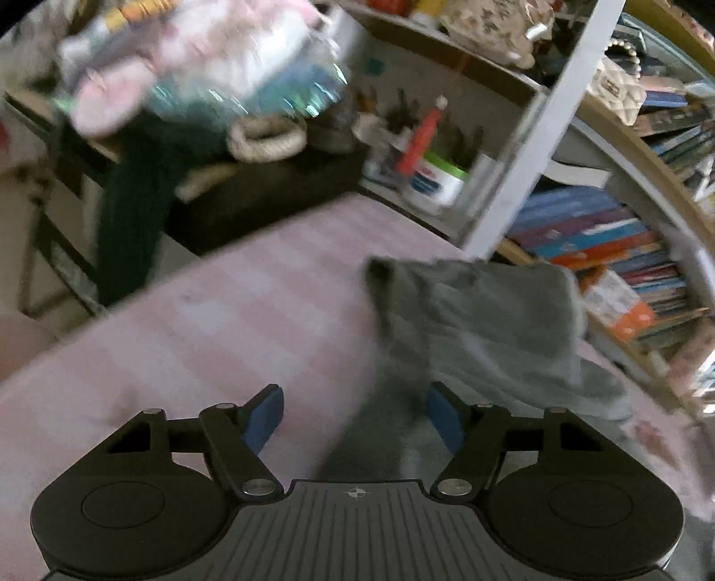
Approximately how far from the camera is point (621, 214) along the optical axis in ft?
1.400

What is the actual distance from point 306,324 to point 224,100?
0.691 ft

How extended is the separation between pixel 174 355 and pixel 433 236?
397 mm

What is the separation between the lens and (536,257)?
512mm

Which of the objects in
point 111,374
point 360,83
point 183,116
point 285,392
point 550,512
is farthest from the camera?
point 360,83

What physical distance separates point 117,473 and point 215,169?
0.314 meters

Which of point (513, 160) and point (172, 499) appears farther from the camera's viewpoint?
point (513, 160)

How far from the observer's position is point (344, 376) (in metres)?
0.192

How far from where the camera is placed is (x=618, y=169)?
1.585ft

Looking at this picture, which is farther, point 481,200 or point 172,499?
point 481,200

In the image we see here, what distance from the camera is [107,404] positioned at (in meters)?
0.112

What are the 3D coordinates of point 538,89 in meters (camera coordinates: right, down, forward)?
(0.279, -0.339, 0.380)

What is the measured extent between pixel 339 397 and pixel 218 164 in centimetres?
27.3

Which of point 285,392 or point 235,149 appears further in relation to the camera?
point 235,149

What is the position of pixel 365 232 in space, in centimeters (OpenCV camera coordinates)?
(0.8, -8.5, 37.0)

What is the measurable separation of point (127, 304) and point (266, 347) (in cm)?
8.6

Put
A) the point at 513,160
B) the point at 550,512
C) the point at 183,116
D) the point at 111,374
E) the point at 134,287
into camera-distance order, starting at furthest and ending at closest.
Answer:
the point at 513,160, the point at 134,287, the point at 183,116, the point at 111,374, the point at 550,512

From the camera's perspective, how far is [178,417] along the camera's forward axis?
0.126 metres

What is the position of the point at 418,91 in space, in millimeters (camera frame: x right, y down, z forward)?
(136, -488, 630)

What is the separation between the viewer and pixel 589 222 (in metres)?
0.457

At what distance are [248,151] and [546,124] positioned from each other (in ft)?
1.261

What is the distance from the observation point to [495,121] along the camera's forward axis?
59.9 cm

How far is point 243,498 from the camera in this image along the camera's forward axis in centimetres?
5.5
